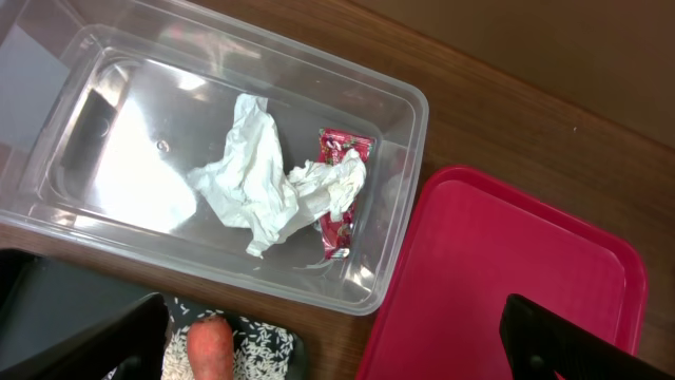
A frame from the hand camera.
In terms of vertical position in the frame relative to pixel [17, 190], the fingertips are further down.
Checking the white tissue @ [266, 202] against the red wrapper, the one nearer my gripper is the white tissue.
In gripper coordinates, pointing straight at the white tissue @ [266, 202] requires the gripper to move down.
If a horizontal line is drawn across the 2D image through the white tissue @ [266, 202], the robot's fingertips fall below it.
